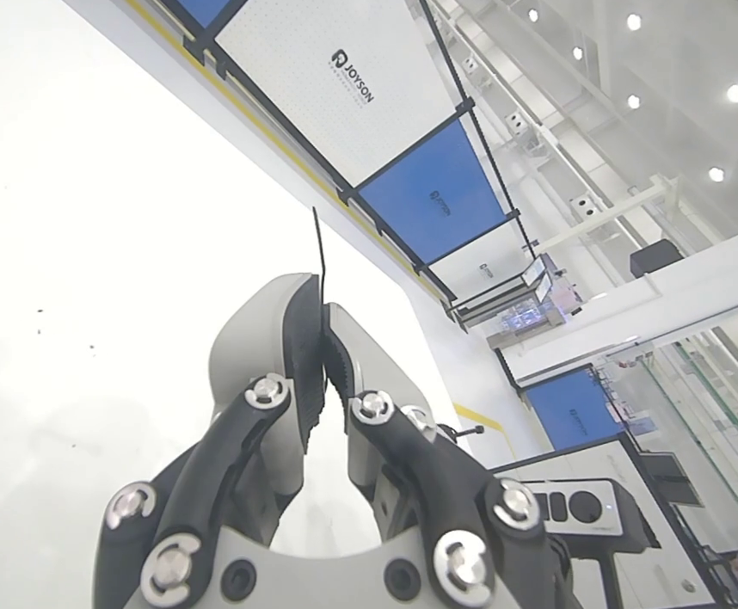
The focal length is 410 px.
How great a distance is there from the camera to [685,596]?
2.789ft

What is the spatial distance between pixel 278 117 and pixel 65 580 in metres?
2.499

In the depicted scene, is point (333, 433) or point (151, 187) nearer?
point (151, 187)

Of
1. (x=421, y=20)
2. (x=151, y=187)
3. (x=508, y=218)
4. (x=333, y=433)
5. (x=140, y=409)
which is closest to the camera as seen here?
(x=140, y=409)

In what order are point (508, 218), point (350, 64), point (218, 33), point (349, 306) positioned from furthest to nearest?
point (508, 218), point (350, 64), point (218, 33), point (349, 306)

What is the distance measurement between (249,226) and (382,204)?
2.648 metres

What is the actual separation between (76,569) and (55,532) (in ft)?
0.055

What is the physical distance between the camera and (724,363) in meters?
4.880

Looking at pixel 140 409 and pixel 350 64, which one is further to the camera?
pixel 350 64

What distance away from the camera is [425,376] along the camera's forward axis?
0.651 metres

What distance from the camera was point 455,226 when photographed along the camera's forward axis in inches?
125.96

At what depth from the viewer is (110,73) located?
300 millimetres

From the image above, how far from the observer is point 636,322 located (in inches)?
146.03

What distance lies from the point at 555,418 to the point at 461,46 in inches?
216.96

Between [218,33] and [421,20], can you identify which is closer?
[218,33]

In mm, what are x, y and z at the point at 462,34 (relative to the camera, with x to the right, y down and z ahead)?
(1377, -4084, 6008)

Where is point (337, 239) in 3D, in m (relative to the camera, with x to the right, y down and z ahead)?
(-0.050, -0.100, 0.588)

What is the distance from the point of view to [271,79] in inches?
81.93

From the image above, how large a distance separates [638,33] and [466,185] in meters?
3.608

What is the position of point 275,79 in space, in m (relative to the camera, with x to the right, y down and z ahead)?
(-0.524, -1.254, 2.085)

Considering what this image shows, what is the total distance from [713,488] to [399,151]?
16.727 ft

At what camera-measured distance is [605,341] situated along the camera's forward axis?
150.70 inches

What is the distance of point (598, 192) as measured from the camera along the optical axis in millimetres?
5691
